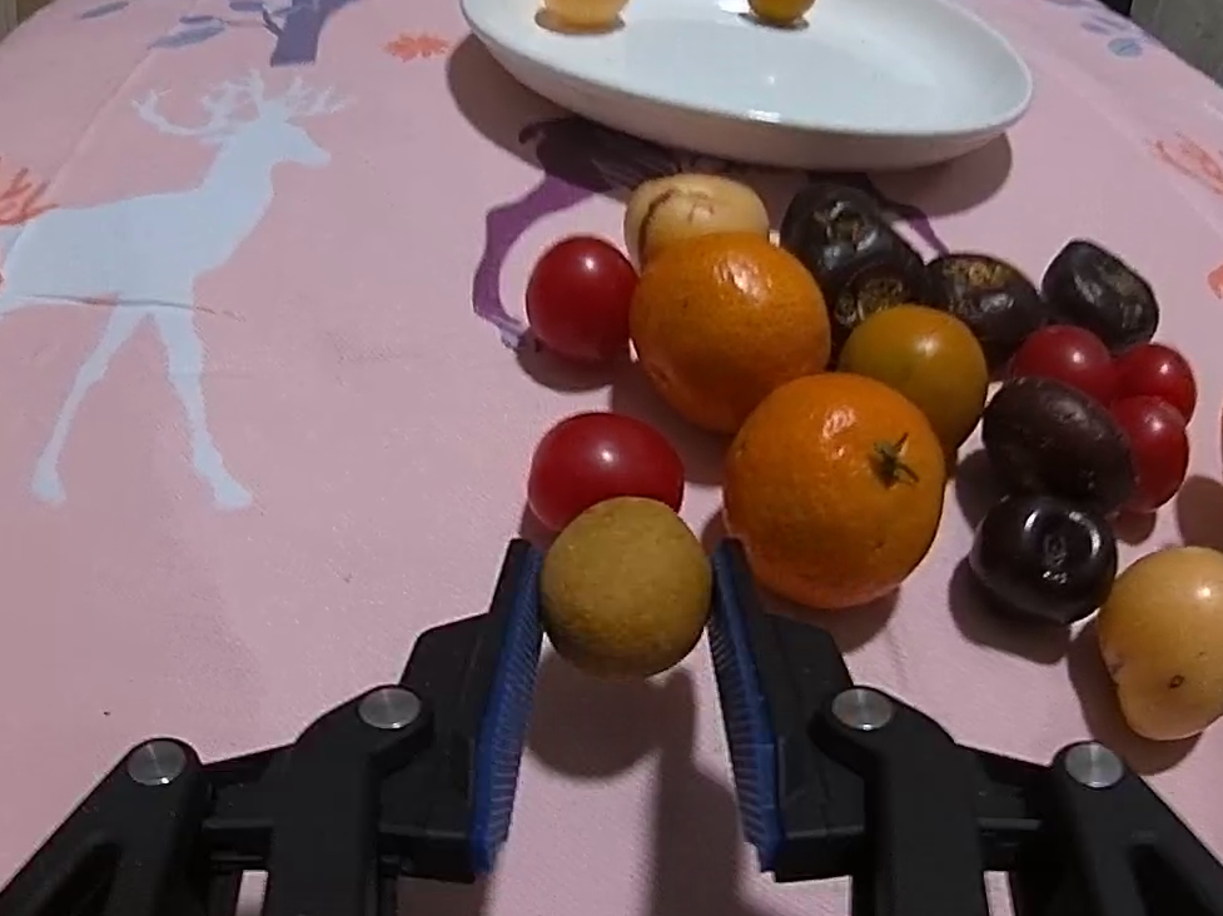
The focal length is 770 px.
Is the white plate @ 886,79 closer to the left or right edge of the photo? right
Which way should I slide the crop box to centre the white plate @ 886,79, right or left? right
